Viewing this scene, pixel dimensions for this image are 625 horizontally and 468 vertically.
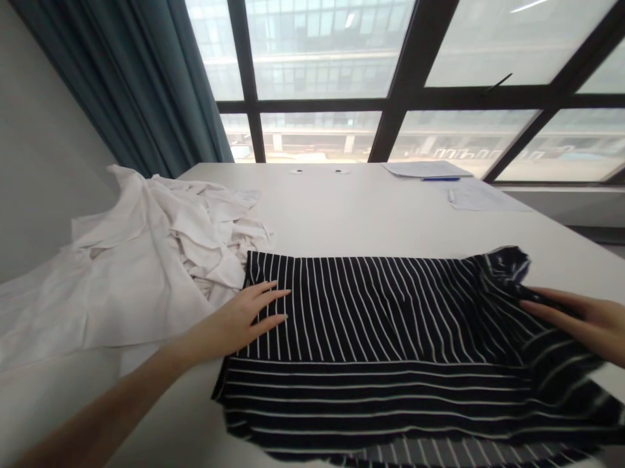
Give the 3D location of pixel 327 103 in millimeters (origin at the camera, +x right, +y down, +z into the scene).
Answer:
(76, -994, 1179)

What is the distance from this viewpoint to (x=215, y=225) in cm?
41.3

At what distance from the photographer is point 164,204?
418mm

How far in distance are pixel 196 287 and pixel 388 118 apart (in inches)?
58.38

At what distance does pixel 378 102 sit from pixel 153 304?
61.02 inches

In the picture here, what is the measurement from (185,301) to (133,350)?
101 mm

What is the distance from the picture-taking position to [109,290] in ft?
0.99

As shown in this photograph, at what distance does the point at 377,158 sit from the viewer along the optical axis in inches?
54.86

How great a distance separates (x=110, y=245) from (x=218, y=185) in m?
0.32

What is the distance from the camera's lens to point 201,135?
1052 mm

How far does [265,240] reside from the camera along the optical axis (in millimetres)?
458

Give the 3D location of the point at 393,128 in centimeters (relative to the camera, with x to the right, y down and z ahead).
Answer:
(46.3, -82.4, 125.4)

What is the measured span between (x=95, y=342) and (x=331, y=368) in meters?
0.34

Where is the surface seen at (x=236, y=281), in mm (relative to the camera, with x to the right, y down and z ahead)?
(-137, 113, 349)

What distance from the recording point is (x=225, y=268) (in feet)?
1.18

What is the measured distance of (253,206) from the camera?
610 millimetres

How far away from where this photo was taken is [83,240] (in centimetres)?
37.0
